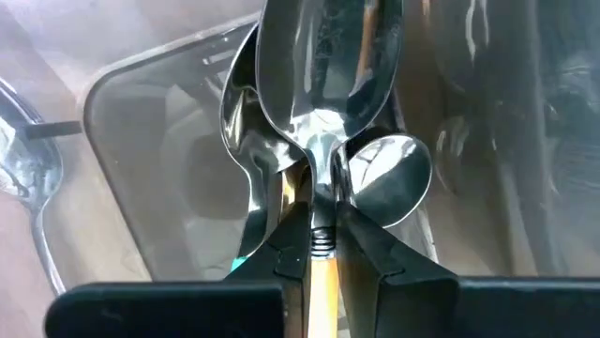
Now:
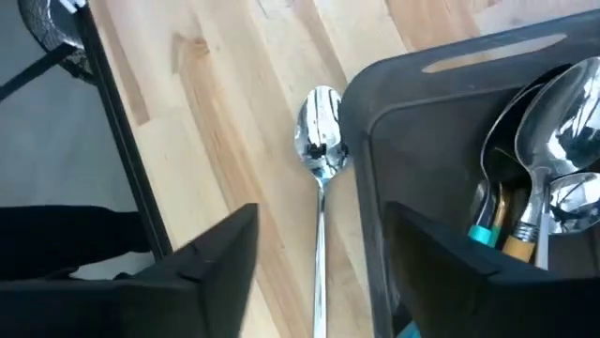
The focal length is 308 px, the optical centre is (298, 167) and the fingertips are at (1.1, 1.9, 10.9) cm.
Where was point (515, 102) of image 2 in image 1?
[244, 44]
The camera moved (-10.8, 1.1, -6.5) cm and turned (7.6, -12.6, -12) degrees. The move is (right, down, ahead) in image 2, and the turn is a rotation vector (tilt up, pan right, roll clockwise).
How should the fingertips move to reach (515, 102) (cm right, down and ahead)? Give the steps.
In image 1: (244, 44)
Lens distortion: small
Corrected for the turn = (244, 44) rotated by (-7.6, 12.6, 12) degrees = (334, 89)
Parallax in x = 334 - 515 = -181 px
Pixels from centre = 334 - 298 = 36 px
Depth = (focal length · move right - pixels from centre · move ahead) / parallax = (308 · (-10.8) - 36 · (-6.5)) / (-181) = (-3326.4 - (-234)) / (-181) = -3092.4 / (-181) = 17.1 cm
Right of the camera ≈ 12.2 cm
Down from the camera ≈ -3.6 cm
Offset = (right, down, depth) - fingertips = (12.2, -3.6, 17.1) - (1.1, 1.9, 10.9) = (11.1, -5.5, 6.2) cm
Between the fingers? no
